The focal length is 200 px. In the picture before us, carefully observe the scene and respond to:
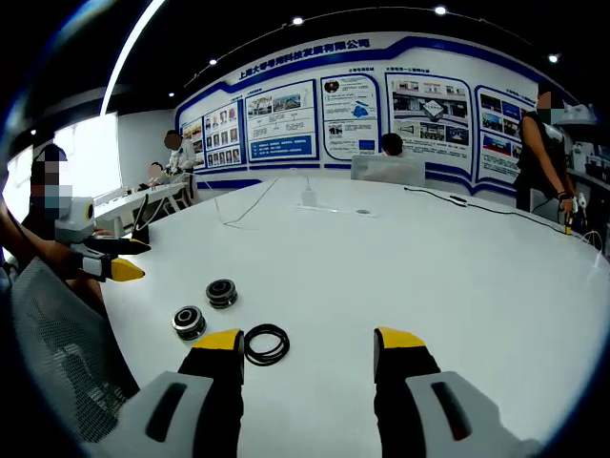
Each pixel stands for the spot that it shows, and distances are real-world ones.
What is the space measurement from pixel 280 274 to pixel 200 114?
12.741 ft

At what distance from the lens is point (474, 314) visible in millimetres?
180

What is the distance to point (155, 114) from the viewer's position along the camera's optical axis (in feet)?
8.686

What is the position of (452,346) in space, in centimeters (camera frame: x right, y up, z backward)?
(15.2, -11.7, -15.0)

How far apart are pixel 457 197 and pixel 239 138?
2.930 metres

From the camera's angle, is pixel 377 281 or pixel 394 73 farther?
pixel 394 73

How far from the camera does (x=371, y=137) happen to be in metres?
1.922

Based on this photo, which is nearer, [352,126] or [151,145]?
[352,126]

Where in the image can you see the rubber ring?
(265, 344)

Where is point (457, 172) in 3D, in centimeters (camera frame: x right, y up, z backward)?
(154.9, 67.4, -162.1)

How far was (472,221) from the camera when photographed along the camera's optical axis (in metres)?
0.475

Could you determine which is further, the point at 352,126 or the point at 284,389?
the point at 352,126

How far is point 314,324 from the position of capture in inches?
8.24

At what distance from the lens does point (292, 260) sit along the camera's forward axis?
339mm

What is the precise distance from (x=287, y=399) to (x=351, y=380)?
2.27 inches

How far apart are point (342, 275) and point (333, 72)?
241.3cm

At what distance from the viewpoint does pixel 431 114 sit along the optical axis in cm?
149.7

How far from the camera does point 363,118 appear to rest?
1.859m
